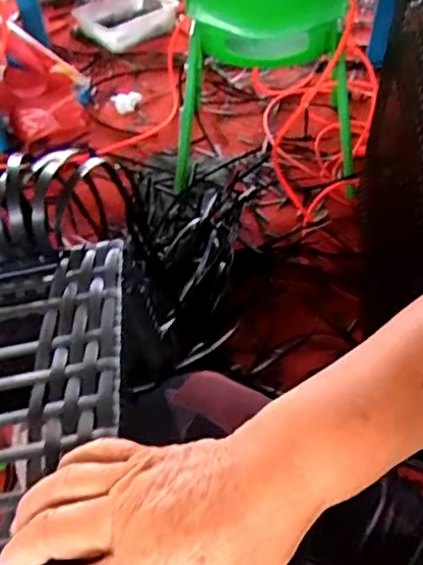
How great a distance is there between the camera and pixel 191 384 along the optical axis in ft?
1.46

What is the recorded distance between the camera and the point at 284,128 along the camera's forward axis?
1305 millimetres

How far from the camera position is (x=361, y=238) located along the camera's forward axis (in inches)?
42.58

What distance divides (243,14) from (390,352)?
900 mm

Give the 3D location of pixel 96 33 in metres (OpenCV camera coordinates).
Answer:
(-0.325, -0.706, 1.646)

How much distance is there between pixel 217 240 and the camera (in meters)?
1.08

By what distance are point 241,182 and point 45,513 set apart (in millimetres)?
1025

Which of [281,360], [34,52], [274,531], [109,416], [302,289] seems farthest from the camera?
[34,52]

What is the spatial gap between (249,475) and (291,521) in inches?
1.09

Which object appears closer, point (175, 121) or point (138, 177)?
point (138, 177)

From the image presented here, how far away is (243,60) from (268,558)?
985 millimetres

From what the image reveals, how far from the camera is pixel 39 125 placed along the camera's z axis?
137.0 cm

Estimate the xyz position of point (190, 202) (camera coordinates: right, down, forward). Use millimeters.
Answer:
(-42, -166, 1192)

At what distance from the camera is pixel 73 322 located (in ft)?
1.32

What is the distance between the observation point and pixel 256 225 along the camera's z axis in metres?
1.16

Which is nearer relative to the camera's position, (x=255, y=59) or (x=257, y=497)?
(x=257, y=497)

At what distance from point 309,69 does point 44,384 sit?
49.13 inches

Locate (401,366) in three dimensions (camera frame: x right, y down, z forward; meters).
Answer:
(0.099, 0.044, 0.292)

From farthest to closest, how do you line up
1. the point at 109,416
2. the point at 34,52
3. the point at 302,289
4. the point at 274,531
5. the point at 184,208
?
the point at 34,52 > the point at 184,208 > the point at 302,289 > the point at 109,416 > the point at 274,531

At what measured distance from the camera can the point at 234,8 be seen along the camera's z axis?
3.363 feet

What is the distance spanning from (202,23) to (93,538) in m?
0.94

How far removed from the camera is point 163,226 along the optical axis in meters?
1.14

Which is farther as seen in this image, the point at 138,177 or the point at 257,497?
the point at 138,177
